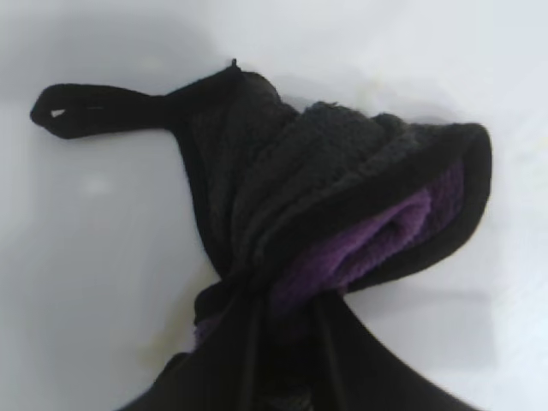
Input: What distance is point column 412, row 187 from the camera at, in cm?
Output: It's about 10.5 cm away.
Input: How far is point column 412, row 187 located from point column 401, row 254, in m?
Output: Estimated: 0.027 m.
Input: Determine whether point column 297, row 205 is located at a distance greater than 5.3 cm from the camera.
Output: Yes.
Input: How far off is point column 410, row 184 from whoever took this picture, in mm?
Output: It's roughly 104 mm from the lens.
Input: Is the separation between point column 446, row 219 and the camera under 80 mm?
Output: No.
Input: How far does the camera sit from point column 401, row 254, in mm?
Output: The camera is 124 mm from point column 401, row 254.
